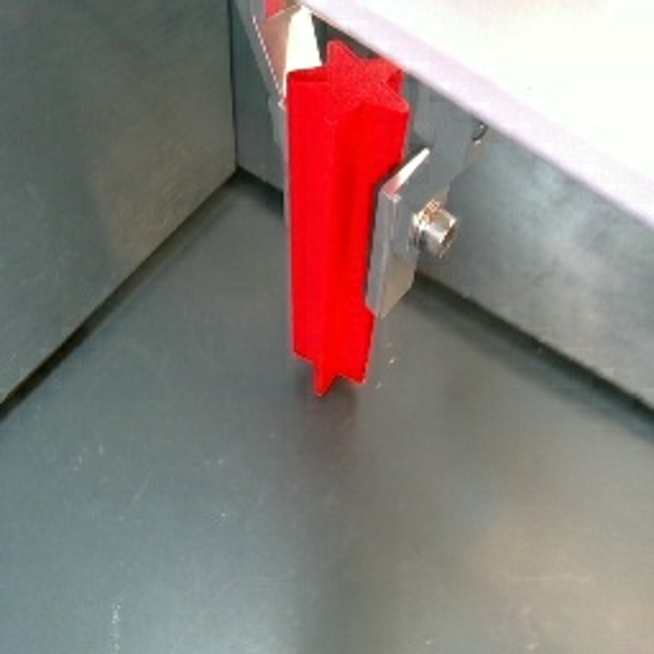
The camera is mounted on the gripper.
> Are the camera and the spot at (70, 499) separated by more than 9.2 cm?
yep
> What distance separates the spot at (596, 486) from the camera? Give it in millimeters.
171 mm
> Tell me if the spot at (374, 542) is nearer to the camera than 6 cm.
nope
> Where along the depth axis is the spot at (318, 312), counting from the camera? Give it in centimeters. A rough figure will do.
16 cm
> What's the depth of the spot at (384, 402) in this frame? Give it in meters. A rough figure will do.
0.19 m
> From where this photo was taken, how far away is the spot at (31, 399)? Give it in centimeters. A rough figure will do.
18 cm
